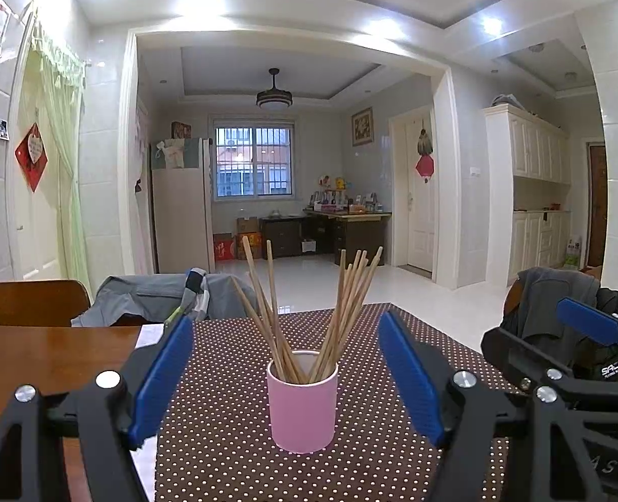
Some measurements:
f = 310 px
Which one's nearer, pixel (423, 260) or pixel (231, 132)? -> pixel (423, 260)
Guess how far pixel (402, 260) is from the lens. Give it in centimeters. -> 403
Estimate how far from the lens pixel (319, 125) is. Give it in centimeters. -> 502
